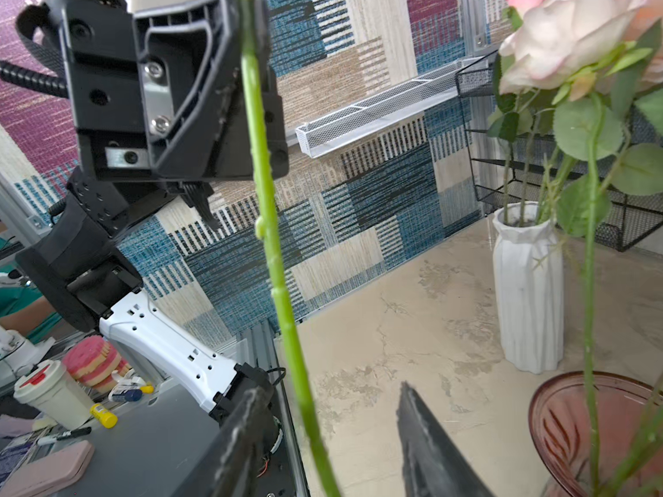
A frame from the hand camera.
Prompt: Determine whether the point at <464, 111> is positioned farther from the camera than the point at <217, 80>. Yes or no?
Response: yes

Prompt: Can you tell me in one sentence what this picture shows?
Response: A robot arm and a long green stem are seen close up above a table with flowers in a white vase and a pinkish vessel, with a patchwork-patterned backdrop behind and assorted items on a dark surface to the left.

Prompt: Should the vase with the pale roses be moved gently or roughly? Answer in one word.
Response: Gently

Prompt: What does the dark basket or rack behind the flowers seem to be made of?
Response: Black metal wire or mesh

Prompt: For the white ribbed vase at <527, 292> and the point at <406, 70>, whose distance to the camera is larger?
Response: the point at <406, 70>

